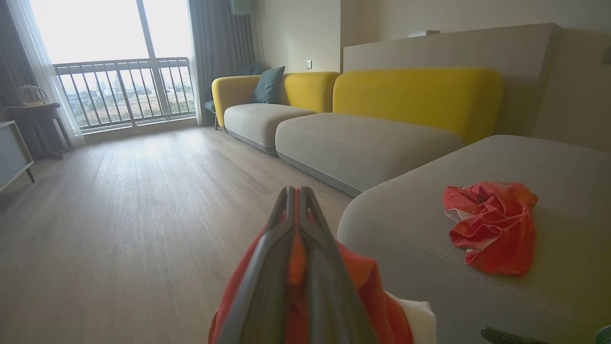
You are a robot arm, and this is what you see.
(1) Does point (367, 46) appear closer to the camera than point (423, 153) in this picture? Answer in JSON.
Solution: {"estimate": false}
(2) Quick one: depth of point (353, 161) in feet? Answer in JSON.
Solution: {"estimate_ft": 3.7}
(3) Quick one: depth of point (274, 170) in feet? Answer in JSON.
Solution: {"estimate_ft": 5.5}
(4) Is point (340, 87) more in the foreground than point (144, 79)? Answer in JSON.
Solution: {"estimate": true}
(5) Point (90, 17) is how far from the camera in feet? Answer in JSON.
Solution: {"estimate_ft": 8.0}
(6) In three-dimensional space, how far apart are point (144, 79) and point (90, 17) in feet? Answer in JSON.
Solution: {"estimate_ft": 2.6}
